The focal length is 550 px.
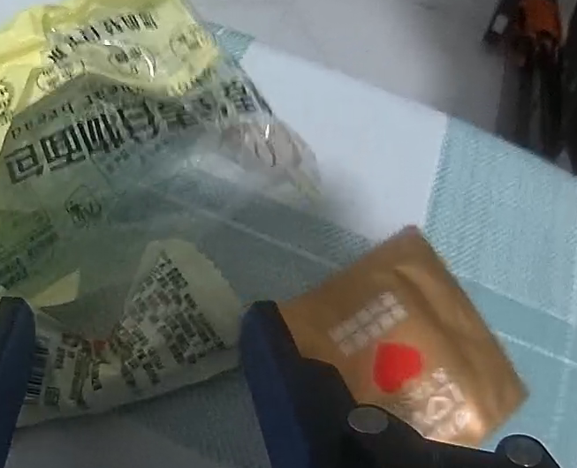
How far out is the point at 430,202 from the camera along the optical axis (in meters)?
0.17

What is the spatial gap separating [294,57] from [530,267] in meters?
0.11

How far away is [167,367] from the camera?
120 mm

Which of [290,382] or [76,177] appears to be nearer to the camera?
[290,382]

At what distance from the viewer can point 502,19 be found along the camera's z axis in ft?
2.70

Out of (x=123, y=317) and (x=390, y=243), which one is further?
(x=390, y=243)

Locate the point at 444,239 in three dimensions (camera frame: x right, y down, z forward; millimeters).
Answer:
(48, 3, 161)

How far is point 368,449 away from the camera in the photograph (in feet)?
0.26

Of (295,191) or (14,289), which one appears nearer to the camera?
(14,289)

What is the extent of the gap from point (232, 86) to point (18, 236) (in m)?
0.07

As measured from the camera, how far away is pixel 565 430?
0.458 feet

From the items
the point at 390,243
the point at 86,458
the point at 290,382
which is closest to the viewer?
the point at 290,382

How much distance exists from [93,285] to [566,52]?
504mm

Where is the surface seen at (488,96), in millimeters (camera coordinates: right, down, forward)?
(334, -207, 826)

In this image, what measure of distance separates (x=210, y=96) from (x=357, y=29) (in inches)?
31.00

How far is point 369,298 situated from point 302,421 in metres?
0.07

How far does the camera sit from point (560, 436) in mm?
139

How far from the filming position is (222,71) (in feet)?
0.47

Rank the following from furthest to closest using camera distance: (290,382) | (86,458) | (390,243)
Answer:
(390,243)
(86,458)
(290,382)

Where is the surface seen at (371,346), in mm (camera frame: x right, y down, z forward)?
(23, 29, 140)

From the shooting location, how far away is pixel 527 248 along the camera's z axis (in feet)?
0.54

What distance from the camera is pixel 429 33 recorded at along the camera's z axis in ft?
2.89

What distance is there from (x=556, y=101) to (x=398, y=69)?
10.53 inches
